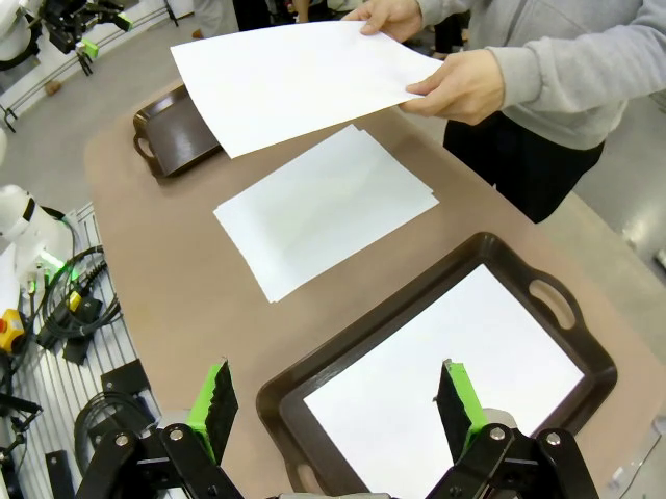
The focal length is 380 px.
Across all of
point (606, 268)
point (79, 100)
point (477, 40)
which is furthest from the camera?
point (79, 100)

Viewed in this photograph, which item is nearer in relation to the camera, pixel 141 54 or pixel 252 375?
pixel 252 375

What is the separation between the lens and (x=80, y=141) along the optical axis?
2.200 meters

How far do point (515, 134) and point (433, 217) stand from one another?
30.0cm

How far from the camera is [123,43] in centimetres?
297.8

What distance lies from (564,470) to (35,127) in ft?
12.862

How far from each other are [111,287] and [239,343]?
16.43 inches

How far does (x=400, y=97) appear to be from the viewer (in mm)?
396

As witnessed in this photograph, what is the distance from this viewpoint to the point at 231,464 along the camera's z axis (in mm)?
408

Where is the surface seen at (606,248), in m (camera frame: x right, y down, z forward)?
(1.241, -0.040, 1.402)

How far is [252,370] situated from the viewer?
0.466 m

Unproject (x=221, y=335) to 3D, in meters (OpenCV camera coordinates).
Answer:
(-0.156, 0.107, 0.496)

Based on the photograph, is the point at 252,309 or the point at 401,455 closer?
the point at 401,455

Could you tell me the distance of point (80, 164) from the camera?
2.063 m

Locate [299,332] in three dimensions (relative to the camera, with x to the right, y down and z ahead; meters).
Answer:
(-0.046, 0.098, 0.485)

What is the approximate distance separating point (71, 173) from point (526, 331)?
104.70 inches

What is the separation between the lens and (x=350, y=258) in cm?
53.0

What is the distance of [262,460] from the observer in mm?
408

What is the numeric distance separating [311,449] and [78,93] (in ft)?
11.946

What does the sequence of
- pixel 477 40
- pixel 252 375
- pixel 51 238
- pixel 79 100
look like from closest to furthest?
pixel 252 375
pixel 477 40
pixel 51 238
pixel 79 100

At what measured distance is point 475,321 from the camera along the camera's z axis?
453mm

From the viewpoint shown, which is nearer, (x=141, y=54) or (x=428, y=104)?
(x=428, y=104)

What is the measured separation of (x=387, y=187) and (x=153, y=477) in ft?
1.784
